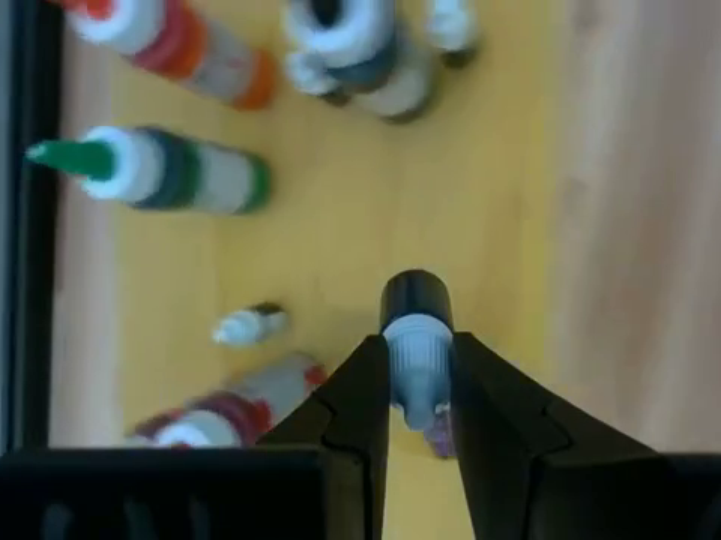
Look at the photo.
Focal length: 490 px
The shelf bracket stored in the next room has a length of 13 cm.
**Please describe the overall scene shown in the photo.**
A black gripper extends from the bottom of the view and holds a small dark bottle with a pale, ribbed cap. Beneath it, several bottles of different sizes and colors lie or stand on a yellowish surface. The background is somewhat blurred, with a paler wood-like surface visible along the right side.

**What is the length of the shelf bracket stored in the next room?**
13 cm

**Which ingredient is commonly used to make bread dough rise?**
Yeast

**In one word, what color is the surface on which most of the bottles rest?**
Yellow

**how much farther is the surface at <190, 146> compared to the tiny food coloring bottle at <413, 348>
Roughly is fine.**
Around 10 centimetres.

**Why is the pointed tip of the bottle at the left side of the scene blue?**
The pointed tip of that bottle is green, not blue.

